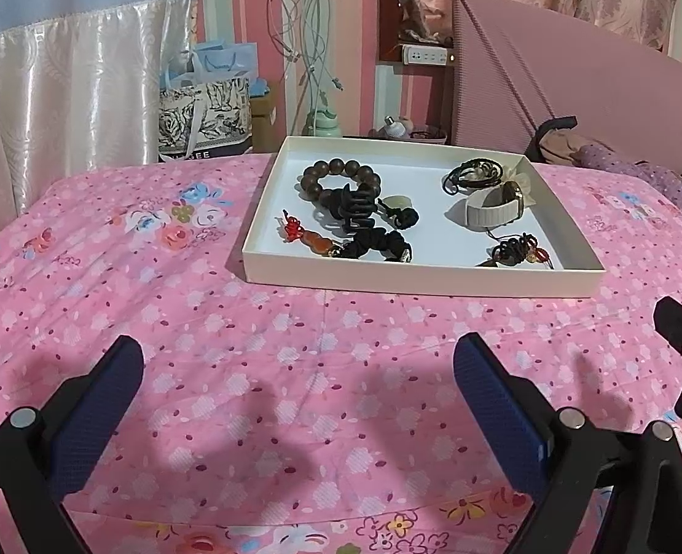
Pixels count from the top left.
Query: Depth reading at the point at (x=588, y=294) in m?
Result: Around 0.309 meters
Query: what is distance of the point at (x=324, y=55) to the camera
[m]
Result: Around 1.016 meters
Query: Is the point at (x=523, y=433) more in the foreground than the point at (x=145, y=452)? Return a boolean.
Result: True
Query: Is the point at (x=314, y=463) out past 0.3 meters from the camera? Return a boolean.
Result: False
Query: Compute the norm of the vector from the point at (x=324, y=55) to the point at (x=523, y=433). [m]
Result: Around 1.180 meters
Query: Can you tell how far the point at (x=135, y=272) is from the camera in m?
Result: Around 0.296 meters
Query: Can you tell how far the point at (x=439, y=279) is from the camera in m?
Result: Around 0.299 meters
